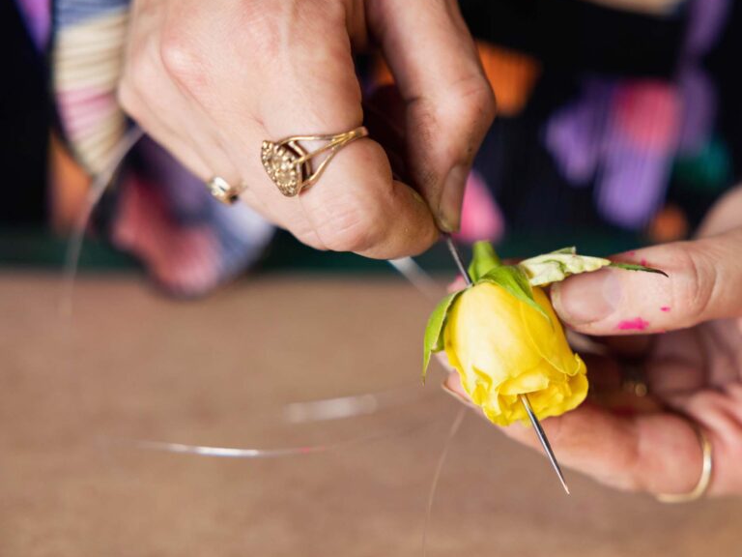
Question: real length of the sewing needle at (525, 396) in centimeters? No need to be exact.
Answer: roughly 7 cm

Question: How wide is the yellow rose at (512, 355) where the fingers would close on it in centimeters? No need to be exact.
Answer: roughly 3 cm

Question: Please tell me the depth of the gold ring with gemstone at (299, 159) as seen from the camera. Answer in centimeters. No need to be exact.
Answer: roughly 32 cm

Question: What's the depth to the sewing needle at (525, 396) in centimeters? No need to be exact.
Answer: roughly 33 cm

